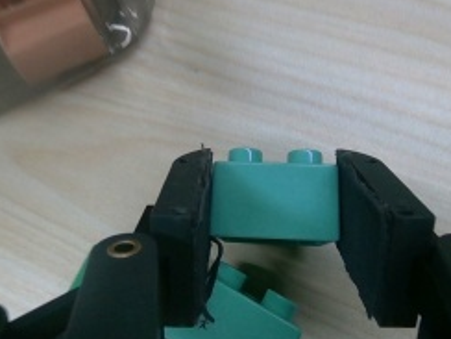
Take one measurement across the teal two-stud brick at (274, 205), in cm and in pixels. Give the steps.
Real size ~ 1.8 cm
Endpoints: (274, 163), (274, 241)
Size in the image = 241 - 163 = 78 px
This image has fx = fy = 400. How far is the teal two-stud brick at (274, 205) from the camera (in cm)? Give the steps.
Distance = focal length * real size / size in the image = 400 * 1.8 / 78 = 9.2 cm
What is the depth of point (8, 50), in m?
0.14
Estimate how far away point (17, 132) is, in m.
0.16
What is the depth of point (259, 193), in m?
0.10
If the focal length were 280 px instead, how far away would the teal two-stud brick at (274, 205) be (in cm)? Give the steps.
Distance = focal length * real size / size in the image = 280 * 1.8 / 78 = 6.5 cm
